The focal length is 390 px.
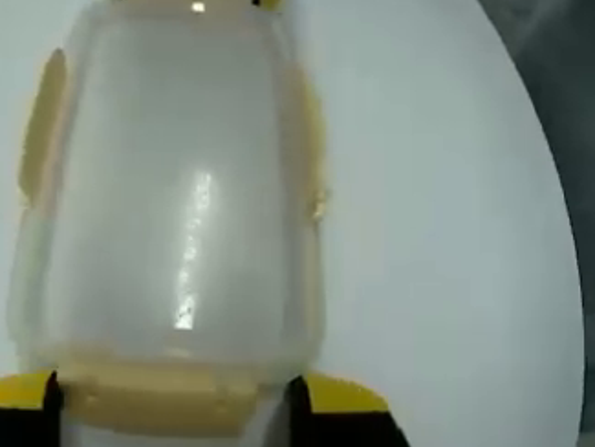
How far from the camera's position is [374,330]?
0.489ft

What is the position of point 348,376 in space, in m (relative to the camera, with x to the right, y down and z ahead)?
(0.023, 0.058, 0.141)

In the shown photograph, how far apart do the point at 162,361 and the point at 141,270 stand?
0.034m

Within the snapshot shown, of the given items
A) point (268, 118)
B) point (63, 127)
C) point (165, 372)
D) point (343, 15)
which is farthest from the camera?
point (343, 15)

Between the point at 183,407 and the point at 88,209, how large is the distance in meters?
0.080

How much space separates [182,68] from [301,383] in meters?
0.141

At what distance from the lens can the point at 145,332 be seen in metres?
0.122

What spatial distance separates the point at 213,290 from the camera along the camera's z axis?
0.133m

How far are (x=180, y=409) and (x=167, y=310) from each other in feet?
0.120

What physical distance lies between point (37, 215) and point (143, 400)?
8.1 centimetres

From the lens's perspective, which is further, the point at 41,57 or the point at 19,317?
the point at 41,57

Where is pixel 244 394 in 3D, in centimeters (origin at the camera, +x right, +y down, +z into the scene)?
(-1.3, 5.2, 10.9)

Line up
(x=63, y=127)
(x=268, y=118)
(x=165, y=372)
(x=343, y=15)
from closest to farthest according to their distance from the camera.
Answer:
(x=165, y=372) → (x=63, y=127) → (x=268, y=118) → (x=343, y=15)

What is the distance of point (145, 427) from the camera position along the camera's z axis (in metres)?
0.102

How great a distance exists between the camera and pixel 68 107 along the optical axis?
0.453 ft

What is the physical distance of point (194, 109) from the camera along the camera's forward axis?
15.6 centimetres

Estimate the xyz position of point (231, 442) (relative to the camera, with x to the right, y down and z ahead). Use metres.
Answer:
(-0.018, 0.077, 0.120)

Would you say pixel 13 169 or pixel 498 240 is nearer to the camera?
pixel 13 169

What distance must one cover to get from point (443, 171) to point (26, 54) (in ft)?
0.720

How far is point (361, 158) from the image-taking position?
17.4 centimetres

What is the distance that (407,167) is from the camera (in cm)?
18.0

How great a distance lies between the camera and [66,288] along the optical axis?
118 mm

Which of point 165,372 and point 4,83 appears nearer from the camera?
point 165,372
